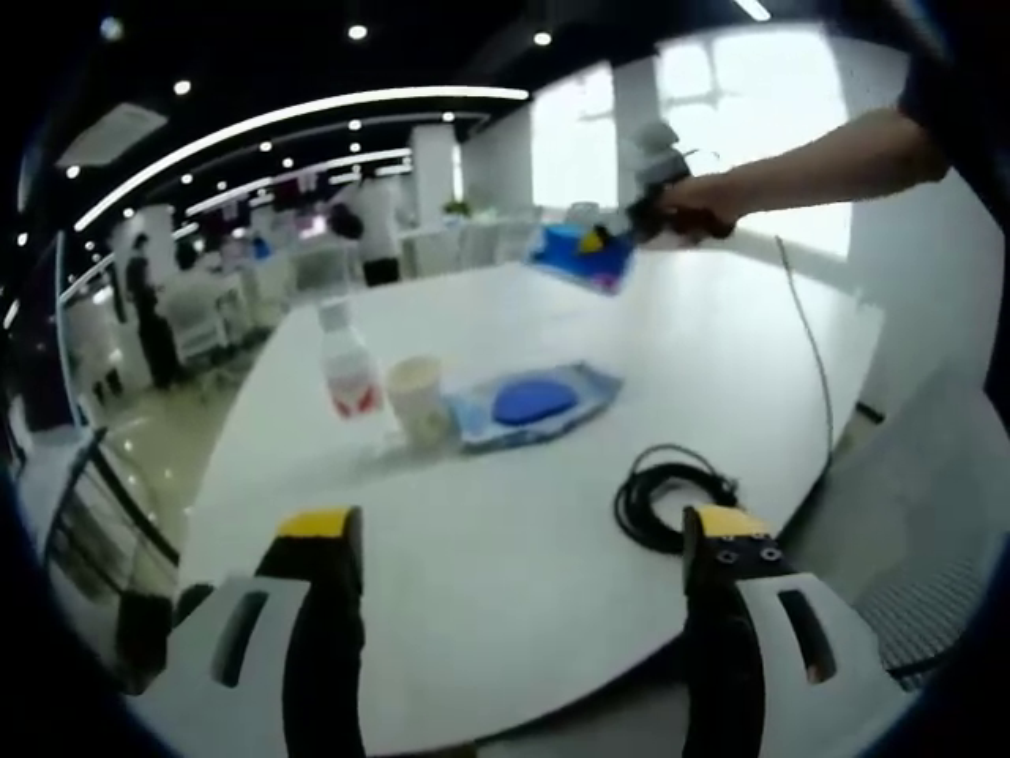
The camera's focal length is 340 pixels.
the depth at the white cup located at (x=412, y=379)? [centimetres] 34.1 centimetres
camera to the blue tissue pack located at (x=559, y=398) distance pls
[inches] 16.5 inches
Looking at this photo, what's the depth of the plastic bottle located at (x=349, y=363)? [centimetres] 29.3 centimetres
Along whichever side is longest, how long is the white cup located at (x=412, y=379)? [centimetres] 10.1 centimetres
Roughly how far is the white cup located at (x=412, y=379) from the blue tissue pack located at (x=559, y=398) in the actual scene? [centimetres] 18.3 centimetres
